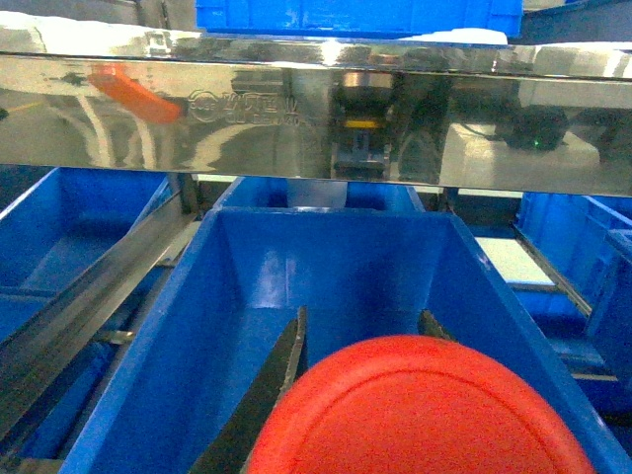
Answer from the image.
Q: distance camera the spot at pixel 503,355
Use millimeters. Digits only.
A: 388
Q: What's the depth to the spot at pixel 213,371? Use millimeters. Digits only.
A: 505
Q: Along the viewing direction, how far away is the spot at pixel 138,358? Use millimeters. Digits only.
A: 311
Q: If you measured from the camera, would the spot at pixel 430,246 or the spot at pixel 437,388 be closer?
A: spot at pixel 437,388
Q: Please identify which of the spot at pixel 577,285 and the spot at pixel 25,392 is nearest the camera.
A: spot at pixel 25,392
